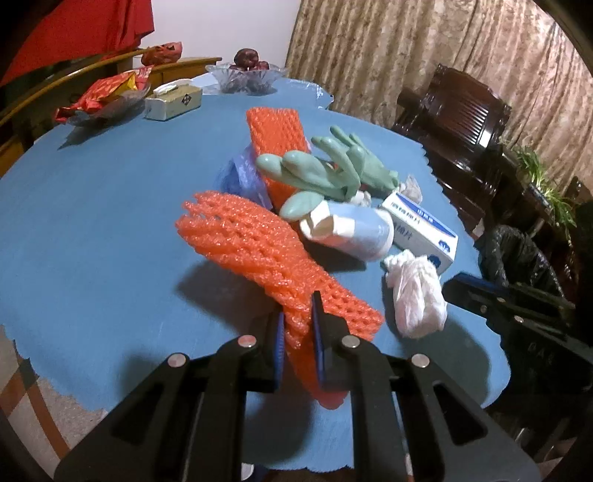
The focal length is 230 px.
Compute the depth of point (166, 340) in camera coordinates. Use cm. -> Roughly 13.6 centimetres.
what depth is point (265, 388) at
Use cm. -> Roughly 6.7 centimetres.
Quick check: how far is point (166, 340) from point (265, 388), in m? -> Roughly 0.111 metres.
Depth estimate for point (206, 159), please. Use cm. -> Roughly 29.4 centimetres.
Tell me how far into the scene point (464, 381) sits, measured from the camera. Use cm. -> Roughly 14.3 centimetres.
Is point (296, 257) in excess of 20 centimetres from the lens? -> Nope.
